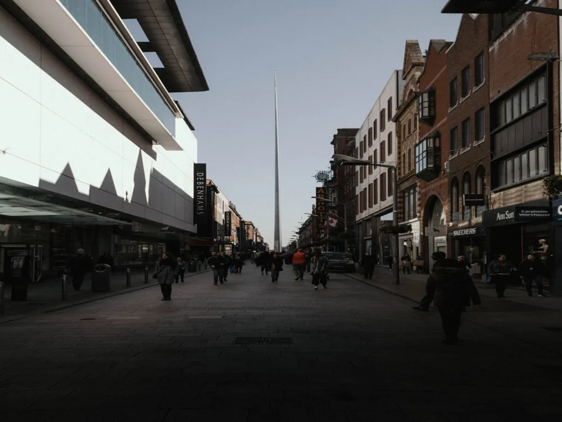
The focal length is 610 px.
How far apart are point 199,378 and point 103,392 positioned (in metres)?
1.11

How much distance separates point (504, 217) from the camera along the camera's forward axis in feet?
74.6

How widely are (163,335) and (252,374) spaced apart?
370 cm

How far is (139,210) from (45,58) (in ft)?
57.2

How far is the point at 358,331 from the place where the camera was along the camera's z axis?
11.0 metres

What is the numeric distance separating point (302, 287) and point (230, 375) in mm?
17423

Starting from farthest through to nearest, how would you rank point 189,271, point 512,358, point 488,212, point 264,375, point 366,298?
point 189,271 > point 488,212 > point 366,298 > point 512,358 > point 264,375

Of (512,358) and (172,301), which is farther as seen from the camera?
(172,301)

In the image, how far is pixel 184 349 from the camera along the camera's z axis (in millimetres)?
8883

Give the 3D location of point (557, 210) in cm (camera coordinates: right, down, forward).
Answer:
(874, -1, 1917)

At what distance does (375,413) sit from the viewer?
211 inches

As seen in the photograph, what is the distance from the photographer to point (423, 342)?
9.67m

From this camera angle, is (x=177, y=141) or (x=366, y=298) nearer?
(x=366, y=298)

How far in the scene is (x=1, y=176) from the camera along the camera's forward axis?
66.8 feet

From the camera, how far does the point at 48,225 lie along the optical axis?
3036cm

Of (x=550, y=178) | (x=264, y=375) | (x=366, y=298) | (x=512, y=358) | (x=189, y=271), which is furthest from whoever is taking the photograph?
(x=189, y=271)

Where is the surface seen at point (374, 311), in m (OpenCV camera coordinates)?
(2.24, 2.42, 14.64)

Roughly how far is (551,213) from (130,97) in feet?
74.5

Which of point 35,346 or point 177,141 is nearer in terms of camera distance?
point 35,346

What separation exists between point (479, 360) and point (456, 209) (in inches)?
976

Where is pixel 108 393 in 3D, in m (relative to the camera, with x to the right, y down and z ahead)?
(-1.74, 1.83, 6.12)

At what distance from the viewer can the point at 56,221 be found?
1176 inches

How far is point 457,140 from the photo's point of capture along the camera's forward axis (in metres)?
31.3
